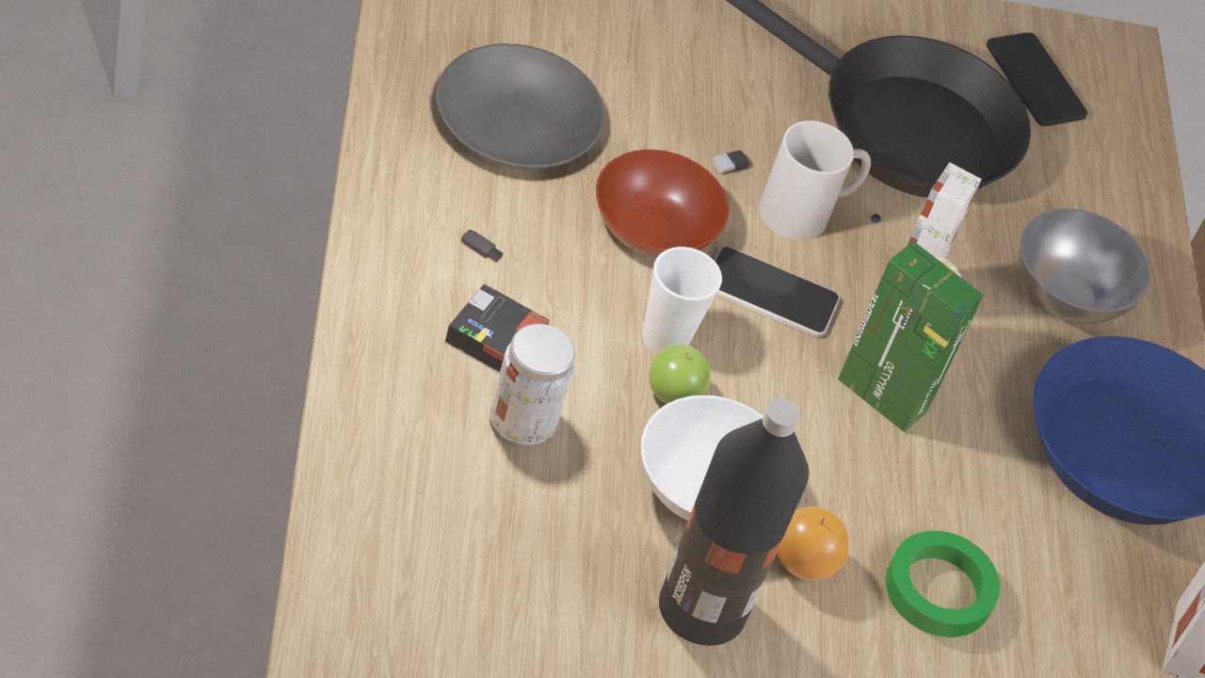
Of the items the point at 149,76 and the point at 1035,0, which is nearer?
the point at 149,76

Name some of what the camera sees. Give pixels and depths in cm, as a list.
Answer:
- plug (731,161): 284.3 cm
- jar (533,384): 246.9 cm

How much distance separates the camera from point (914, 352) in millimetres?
2582

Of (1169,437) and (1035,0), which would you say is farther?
(1035,0)

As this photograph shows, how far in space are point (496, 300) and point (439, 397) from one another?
0.128m

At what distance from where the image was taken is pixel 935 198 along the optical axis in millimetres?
2636

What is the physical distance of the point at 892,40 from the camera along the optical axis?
2978 mm

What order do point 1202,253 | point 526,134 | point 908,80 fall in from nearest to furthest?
1. point 526,134
2. point 908,80
3. point 1202,253

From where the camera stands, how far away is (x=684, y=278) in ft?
8.667

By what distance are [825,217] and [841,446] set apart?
11.54 inches

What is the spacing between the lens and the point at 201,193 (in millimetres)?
3869

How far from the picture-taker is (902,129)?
9.650 ft

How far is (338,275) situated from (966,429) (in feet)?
2.217

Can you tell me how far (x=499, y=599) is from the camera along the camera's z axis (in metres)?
2.424

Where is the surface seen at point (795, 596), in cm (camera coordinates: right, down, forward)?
(18.8, 25.2, 249.5)

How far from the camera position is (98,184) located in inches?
151.19

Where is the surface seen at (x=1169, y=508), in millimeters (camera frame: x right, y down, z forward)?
(591, 177, 2657)

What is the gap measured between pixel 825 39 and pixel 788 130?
0.996 ft
